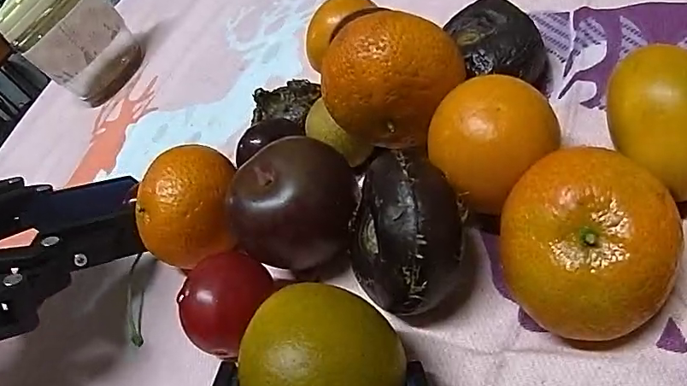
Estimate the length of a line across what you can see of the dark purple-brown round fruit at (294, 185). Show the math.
True span ≈ 3.8 cm
Opposite edges: (277, 267), (305, 136)
Apparent span = √((305 - 277)² + (267 - 136)²) = 134 px
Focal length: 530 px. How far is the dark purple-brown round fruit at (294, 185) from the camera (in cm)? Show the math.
Depth = focal length × true span / apparent span = 530 × 3.8 / 134 = 15.0 cm
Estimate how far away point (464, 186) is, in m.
0.128
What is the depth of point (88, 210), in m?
0.218
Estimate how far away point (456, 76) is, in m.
0.140
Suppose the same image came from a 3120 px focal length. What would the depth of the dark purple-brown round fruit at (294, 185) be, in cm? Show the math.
Depth = focal length × true span / apparent span = 3120 × 3.8 / 134 = 88.5 cm
